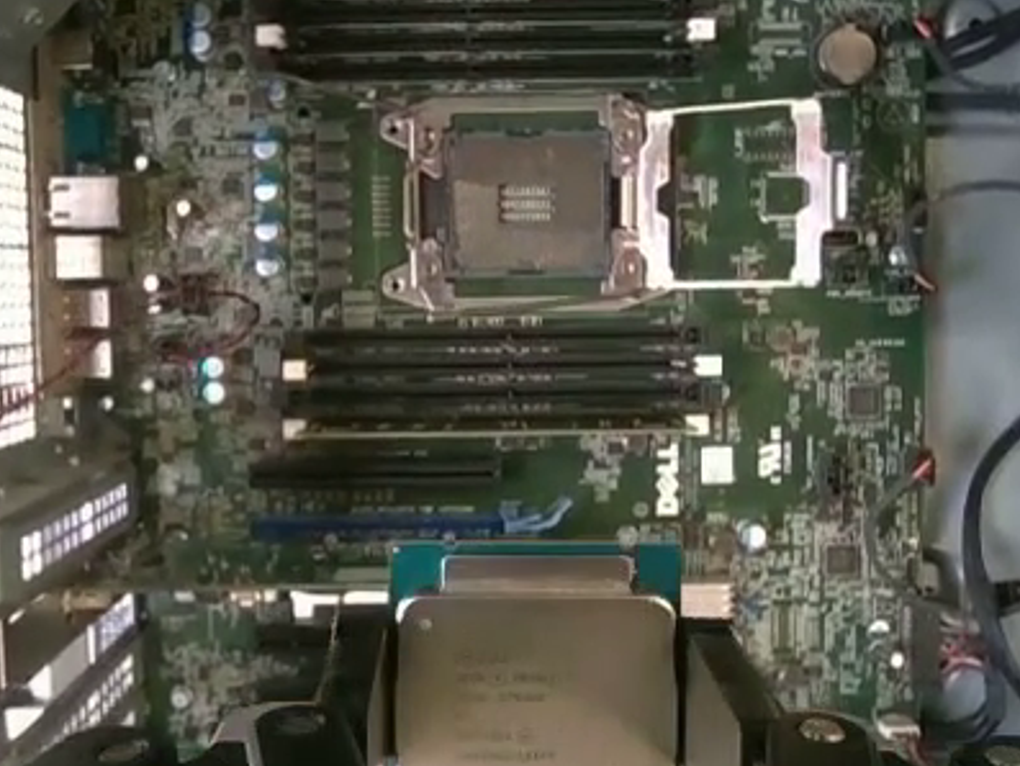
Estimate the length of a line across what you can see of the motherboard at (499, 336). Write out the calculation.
True size ≈ 28.8 cm
Opposite edges: (117, 353), (920, 319)
Apparent size = √((920 − 117)² + (353 − 319)²) = 804 px
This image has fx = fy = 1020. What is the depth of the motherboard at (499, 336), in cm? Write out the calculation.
Depth = focal length × true size ÷ apparent size = 1020 × 28.8 ÷ 804 = 36.5 cm
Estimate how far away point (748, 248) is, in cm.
36.2
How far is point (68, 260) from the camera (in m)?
0.336
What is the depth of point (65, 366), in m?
0.346
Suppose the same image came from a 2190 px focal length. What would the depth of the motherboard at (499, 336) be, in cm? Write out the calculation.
Depth = focal length × true size ÷ apparent size = 2190 × 28.8 ÷ 804 = 78.4 cm
